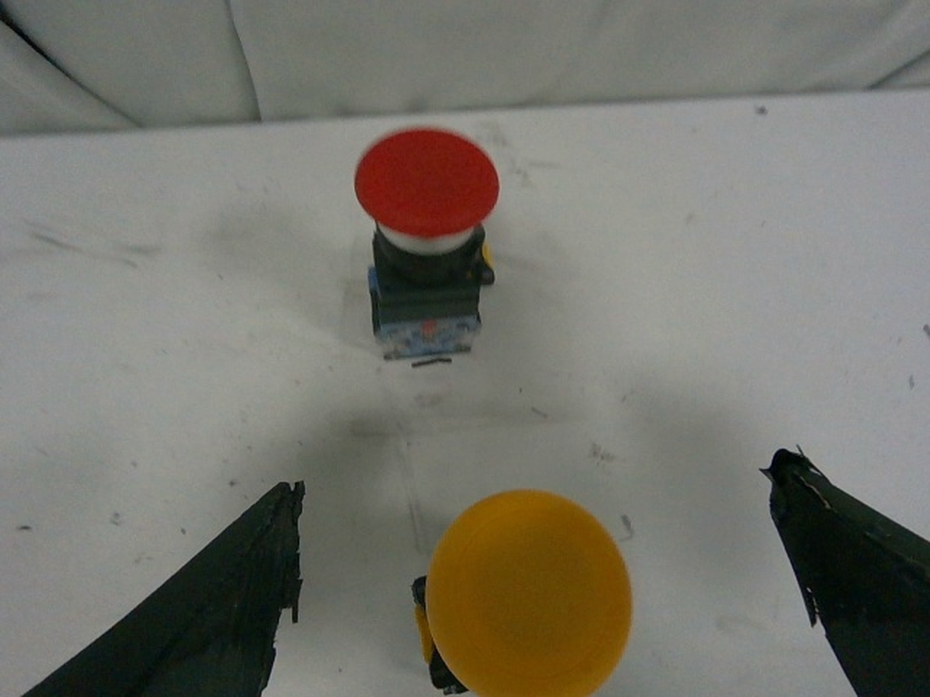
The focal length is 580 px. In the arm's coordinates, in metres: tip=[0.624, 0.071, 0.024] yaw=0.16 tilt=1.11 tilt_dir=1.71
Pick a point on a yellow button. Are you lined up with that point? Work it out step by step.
Yellow button: at (528, 581)
Going straight down, the gripper lands at: (503, 511)
Offset right in the picture ~ 0.004 m
Offset up in the picture ~ -0.013 m
Picture right, in the arm's axes = (cos(yaw), sin(yaw)) = (cos(0.16), sin(0.16)) = (0.987, 0.159)
Picture up, in the arm's axes = (-sin(yaw), cos(yaw)) = (-0.159, 0.987)
Move = offset right * picture right + offset up * picture up = 0.004 * (0.987, 0.159) + (-0.013) * (-0.159, 0.987) = (0.006, -0.012) m
New position = tip + move = (0.624, 0.071) + (0.006, -0.012) = (0.630, 0.059) m
Distance to move = sqrt(0.006**2 + (-0.012)**2) = 0.013 m
Lined up (within 0.02 m)? 0.013 < 0.02, so yes
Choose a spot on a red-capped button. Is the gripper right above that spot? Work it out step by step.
Red-capped button: at (427, 185)
Going straight down, the gripper lands at: (503, 511)
Offset right in the picture ~ -0.020 m
Offset up in the picture ~ 0.086 m
Picture right, in the arm's axes = (cos(yaw), sin(yaw)) = (cos(0.16), sin(0.16)) = (0.987, 0.159)
Picture up, in the arm's axes = (-sin(yaw), cos(yaw)) = (-0.159, 0.987)
Move = offset right * picture right + offset up * picture up = -0.020 * (0.987, 0.159) + 0.086 * (-0.159, 0.987) = (-0.033, 0.082) m
New position = tip + move = (0.624, 0.071) + (-0.033, 0.082) = (0.591, 0.153) m
Distance to move = sqrt((-0.033)**2 + 0.082**2) = 0.088 m
Lined up (within 0.02 m)? 0.088 >= 0.02, so no
